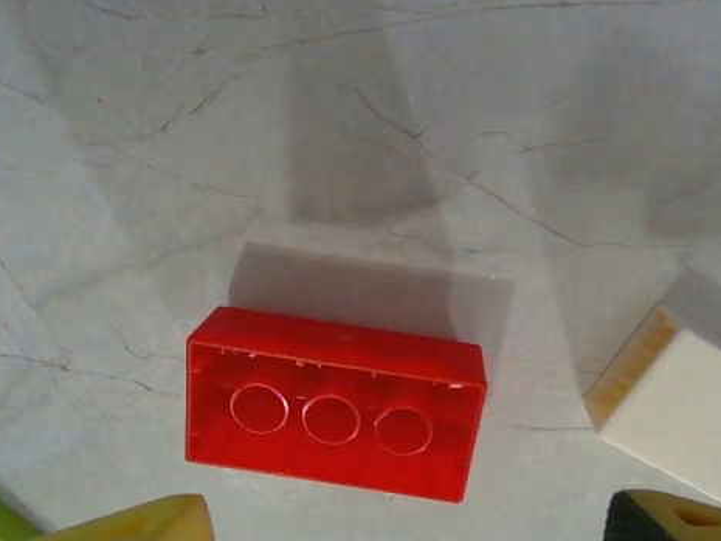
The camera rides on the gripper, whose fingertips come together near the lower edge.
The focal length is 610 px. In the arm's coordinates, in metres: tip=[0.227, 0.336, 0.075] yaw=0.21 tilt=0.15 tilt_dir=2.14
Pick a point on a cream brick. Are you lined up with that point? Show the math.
Cream brick: pixel (703, 411)
Going straight down, the gripper lands at: (419, 400)
Gap right in the image ~ 0.063 m
Gap up in the image ~ -0.005 m
Image right, in the arm's axes = (cos(yaw), sin(yaw)) = (cos(0.21), sin(0.21)) = (0.978, 0.208)
Image up, in the arm's axes = (-sin(yaw), cos(yaw)) = (-0.208, 0.978)
Move = gap right * image right + gap up * image up = 0.063 * (0.978, 0.208) + (-0.005) * (-0.208, 0.978) = (0.063, 0.008) m
New position = tip + move = (0.227, 0.336) + (0.063, 0.008) = (0.290, 0.344) m
Length of the move = sqrt(0.063**2 + 0.008**2) = 0.064 m
Lined up (within 0.02 m)? 0.064 >= 0.02, so no
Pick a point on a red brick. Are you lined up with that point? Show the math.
Red brick: pixel (334, 403)
Going straight down, the gripper lands at: (419, 400)
Gap right in the image ~ -0.019 m
Gap up in the image ~ -0.004 m
Image right, in the arm's axes = (cos(yaw), sin(yaw)) = (cos(0.21), sin(0.21)) = (0.978, 0.208)
Image up, in the arm's axes = (-sin(yaw), cos(yaw)) = (-0.208, 0.978)
Move = gap right * image right + gap up * image up = -0.019 * (0.978, 0.208) + (-0.004) * (-0.208, 0.978) = (-0.018, -0.008) m
New position = tip + move = (0.227, 0.336) + (-0.018, -0.008) = (0.209, 0.328) m
Length of the move = sqrt((-0.018)**2 + (-0.008)**2) = 0.01970 m
Lined up (within 0.02 m)? 0.01970 < 0.02, so yes
